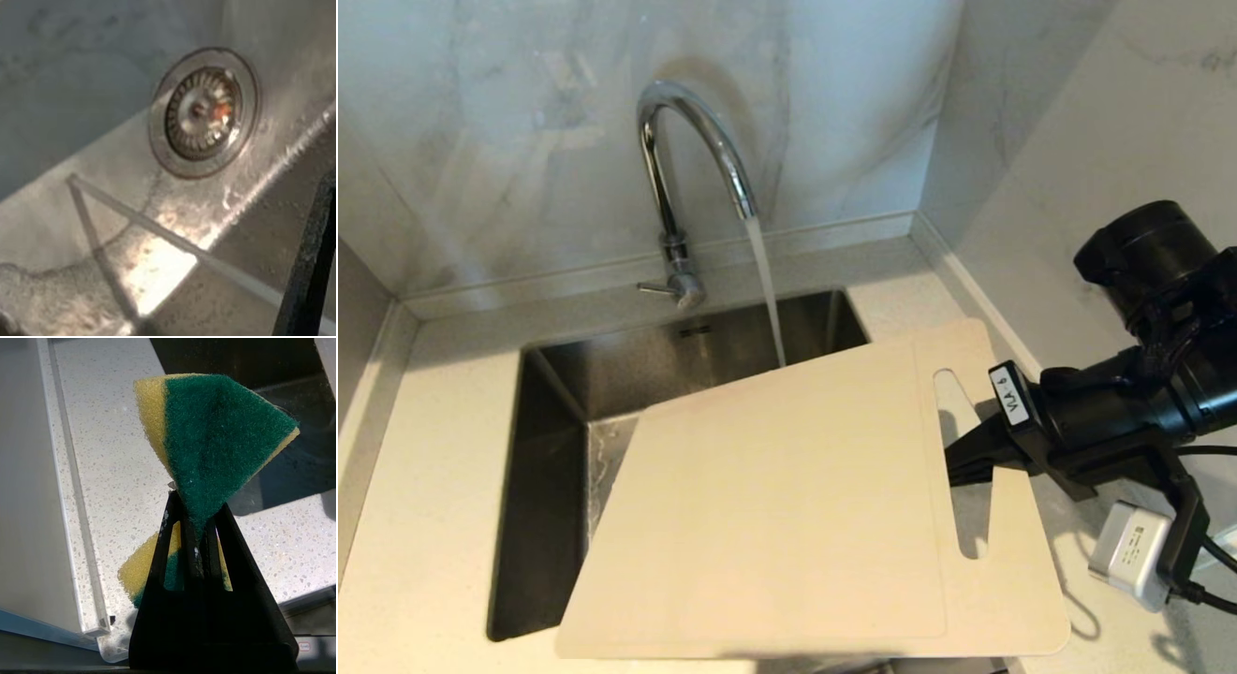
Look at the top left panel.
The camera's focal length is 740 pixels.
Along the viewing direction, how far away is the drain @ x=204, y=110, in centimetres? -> approx. 64.7 cm
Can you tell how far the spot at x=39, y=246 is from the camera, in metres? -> approx. 0.597 m
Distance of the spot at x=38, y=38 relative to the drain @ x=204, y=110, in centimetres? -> approx. 16.4 cm
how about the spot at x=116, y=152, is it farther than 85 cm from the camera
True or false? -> false
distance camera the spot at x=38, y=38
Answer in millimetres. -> approx. 539 mm
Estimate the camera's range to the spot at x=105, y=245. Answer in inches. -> approx. 25.0 in
